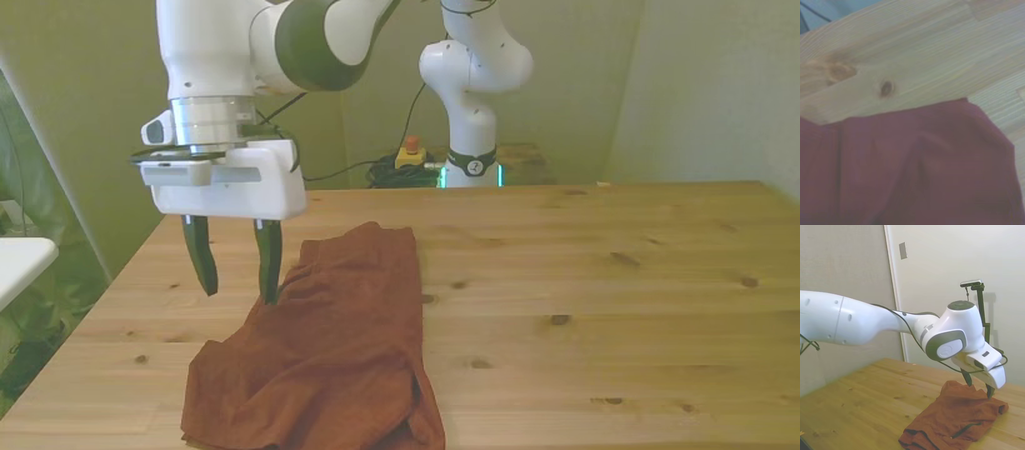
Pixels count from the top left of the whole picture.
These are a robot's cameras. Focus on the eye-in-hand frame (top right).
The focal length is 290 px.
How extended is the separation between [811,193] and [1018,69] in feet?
0.790

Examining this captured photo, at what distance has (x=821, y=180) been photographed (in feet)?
0.913

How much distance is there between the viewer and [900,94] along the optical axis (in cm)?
31.2

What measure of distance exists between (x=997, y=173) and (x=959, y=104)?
0.075 m

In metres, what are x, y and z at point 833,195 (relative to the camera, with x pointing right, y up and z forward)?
(-0.073, -0.077, 0.269)

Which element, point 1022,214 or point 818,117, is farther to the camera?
point 818,117

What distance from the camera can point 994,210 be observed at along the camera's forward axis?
0.246 m

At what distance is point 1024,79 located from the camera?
0.975 feet

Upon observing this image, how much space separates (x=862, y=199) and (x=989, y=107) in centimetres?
15.2

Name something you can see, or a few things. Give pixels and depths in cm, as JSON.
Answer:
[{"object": "shorts", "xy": [906, 173], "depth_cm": 26.7}, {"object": "desk", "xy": [920, 61], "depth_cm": 32.4}]

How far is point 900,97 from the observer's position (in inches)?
12.23

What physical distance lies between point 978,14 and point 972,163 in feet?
0.584

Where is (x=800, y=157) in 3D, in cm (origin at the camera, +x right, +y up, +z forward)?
(-11.2, -4.5, 29.2)

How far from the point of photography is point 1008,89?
29.6 centimetres

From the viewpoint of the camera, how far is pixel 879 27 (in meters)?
0.351

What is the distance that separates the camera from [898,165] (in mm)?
269

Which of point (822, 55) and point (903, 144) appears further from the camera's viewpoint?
point (822, 55)
